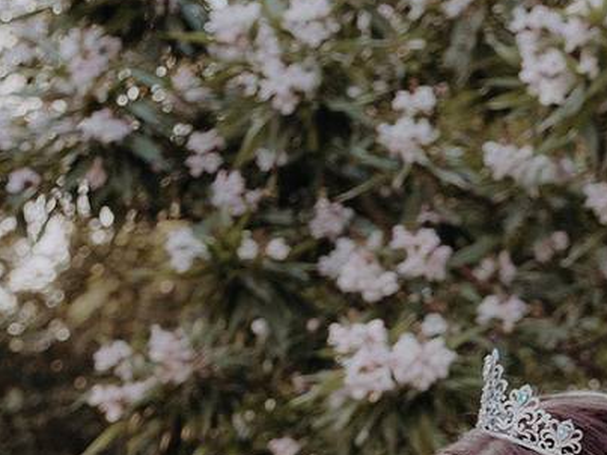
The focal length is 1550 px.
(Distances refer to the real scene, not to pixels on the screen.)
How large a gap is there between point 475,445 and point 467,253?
7.07ft

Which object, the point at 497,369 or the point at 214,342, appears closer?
the point at 497,369

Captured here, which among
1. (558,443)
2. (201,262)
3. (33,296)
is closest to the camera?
(558,443)

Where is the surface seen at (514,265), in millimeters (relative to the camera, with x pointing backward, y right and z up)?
(-5199, 709, -129)

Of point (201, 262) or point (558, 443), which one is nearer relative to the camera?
point (558, 443)

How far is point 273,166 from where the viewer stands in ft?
16.1

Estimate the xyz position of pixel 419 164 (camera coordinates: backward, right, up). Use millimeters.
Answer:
(-4925, 367, 198)

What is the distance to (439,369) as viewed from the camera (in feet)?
13.7

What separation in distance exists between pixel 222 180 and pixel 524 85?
986mm

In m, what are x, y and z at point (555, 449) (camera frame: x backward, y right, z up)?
(-2.68, 0.44, -0.39)

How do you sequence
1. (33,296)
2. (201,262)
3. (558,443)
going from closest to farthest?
(558,443), (201,262), (33,296)

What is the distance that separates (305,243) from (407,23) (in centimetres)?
87

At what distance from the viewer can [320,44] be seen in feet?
16.1

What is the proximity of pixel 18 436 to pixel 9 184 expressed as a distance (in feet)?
17.9

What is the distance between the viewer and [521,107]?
4.59 metres

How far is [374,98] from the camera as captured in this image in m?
4.97

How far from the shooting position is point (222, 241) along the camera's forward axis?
479 centimetres

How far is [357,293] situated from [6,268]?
653cm

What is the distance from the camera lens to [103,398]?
4934 millimetres

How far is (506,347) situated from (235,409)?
94cm

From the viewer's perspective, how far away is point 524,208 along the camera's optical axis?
506cm

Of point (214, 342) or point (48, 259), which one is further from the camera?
point (48, 259)

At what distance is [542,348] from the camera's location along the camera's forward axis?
16.5ft
